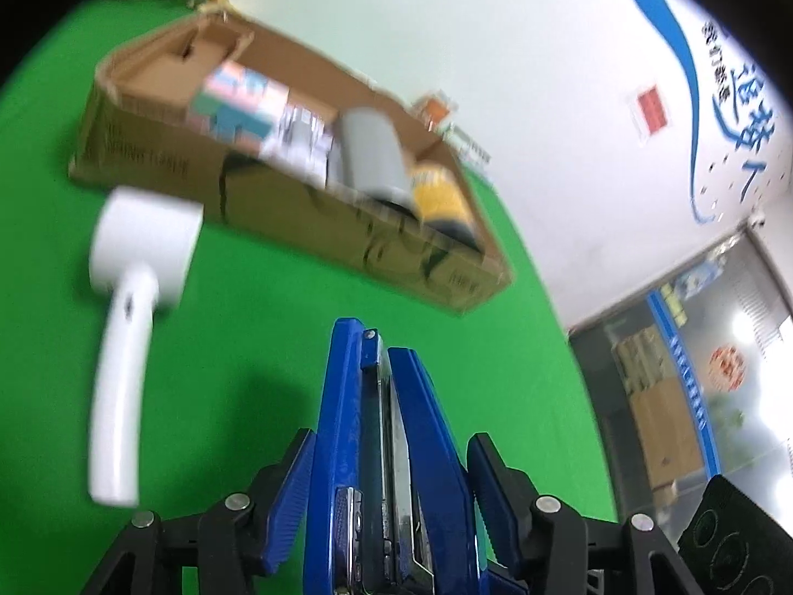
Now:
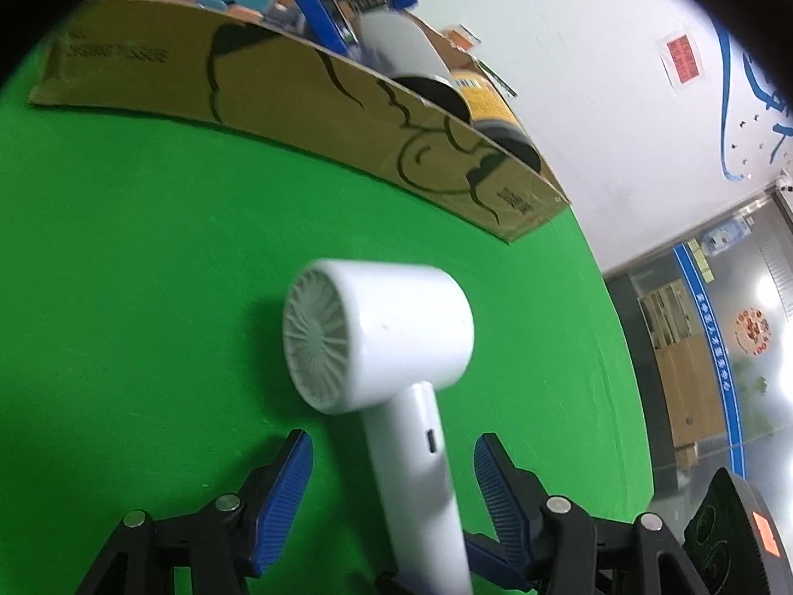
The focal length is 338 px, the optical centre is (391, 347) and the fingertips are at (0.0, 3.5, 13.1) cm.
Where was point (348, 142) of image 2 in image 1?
[324, 245]
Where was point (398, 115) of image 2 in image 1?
[363, 227]
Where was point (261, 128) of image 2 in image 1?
[259, 226]
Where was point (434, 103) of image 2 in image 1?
[393, 211]
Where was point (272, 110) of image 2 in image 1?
[267, 219]
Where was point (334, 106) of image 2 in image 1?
[313, 220]
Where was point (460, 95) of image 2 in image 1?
[413, 201]
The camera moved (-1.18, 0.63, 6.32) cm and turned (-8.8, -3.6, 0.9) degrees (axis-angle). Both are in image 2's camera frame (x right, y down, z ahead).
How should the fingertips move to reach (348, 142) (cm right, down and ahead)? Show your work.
In image 1: (324, 245)
Lens distortion: too large to triangulate
Depth ≈ 18.2 cm
Right of the camera ≈ -2.7 cm
Down from the camera ≈ -12.8 cm
From the fingertips = (right, down, depth) − fingertips = (-2.7, -12.8, 18.2) − (0.0, 3.5, 13.1) = (-2.7, -16.3, 5.1) cm
If I closed now, would that point be between the fingertips? no
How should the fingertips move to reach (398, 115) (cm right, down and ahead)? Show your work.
In image 1: (363, 227)
Lens distortion: too large to triangulate
Depth ≈ 16.5 cm
Right of the camera ≈ 0.4 cm
Down from the camera ≈ -13.7 cm
From the fingertips = (right, down, depth) − fingertips = (0.4, -13.7, 16.5) − (0.0, 3.5, 13.1) = (0.4, -17.2, 3.4) cm
If I closed now, would that point be between the fingertips? no
